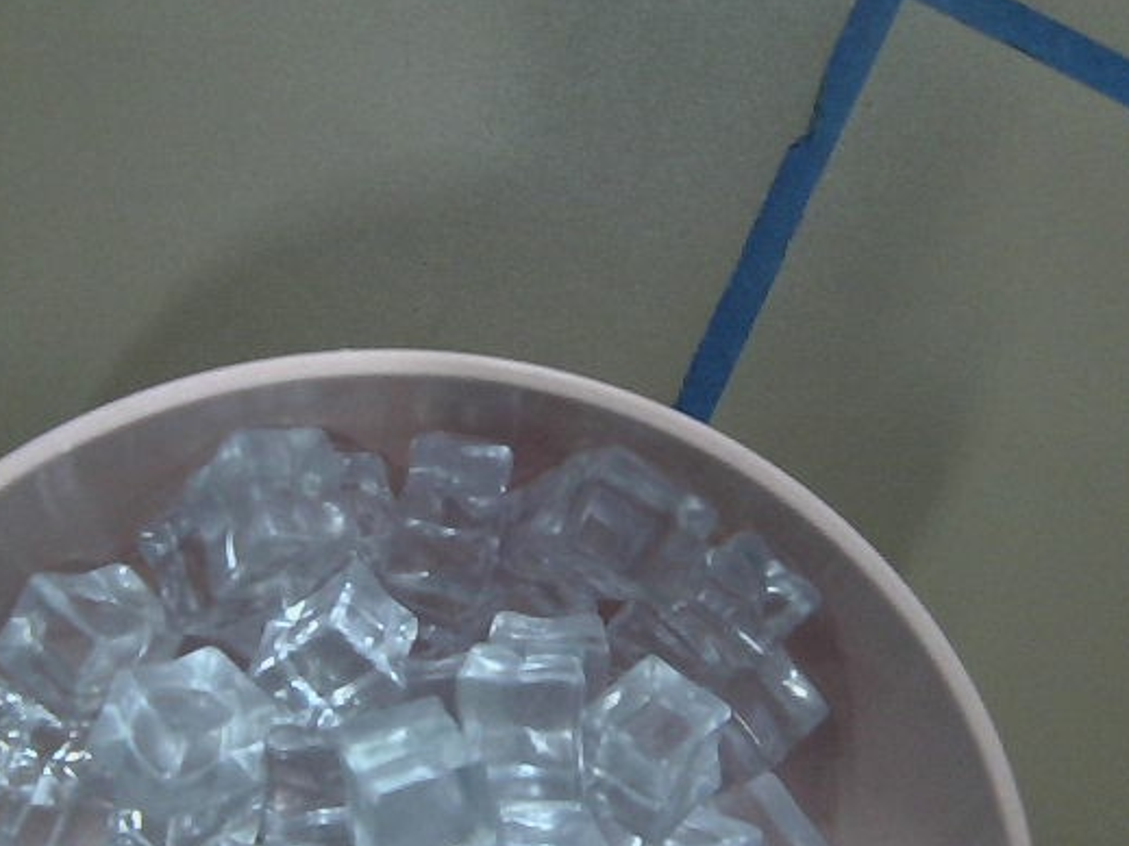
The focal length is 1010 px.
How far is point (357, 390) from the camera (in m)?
0.154
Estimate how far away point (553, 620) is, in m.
0.202
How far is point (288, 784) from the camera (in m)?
0.197
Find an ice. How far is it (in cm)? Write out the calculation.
Location: (77, 629)
Edges: (32, 576), (112, 676)
Apparent size = √((112 − 32)² + (676 − 576)²) = 128 px
Real size ≈ 2.3 cm
Depth = focal length × real size / apparent size = 1010 × 2.3 / 128 = 18.1 cm
